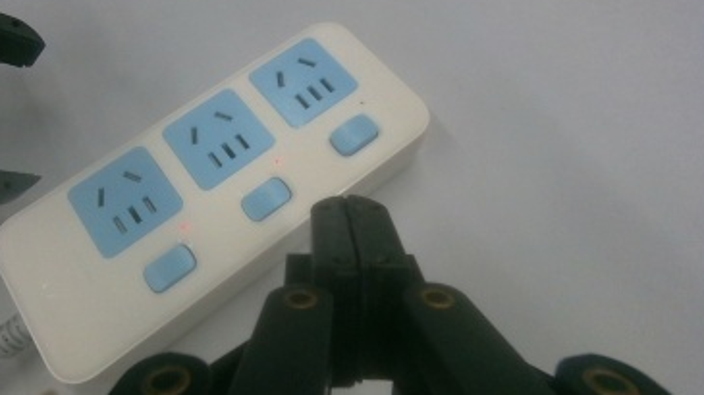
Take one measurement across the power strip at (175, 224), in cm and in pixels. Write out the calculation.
True size ~ 16.6 cm
Edge pixels: (26, 322), (399, 79)
Size in pixels = sqrt((399 - 26)**2 + (322 - 79)**2) = 445 px
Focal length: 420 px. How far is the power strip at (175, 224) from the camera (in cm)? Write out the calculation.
Depth = focal length * true size / size in pixels = 420 * 16.6 / 445 = 15.7 cm
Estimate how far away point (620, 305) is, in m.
0.168
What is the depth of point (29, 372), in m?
0.164
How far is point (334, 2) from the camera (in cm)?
22.6
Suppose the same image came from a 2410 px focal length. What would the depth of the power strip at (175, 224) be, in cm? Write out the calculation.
Depth = focal length * true size / size in pixels = 2410 * 16.6 / 445 = 89.9 cm
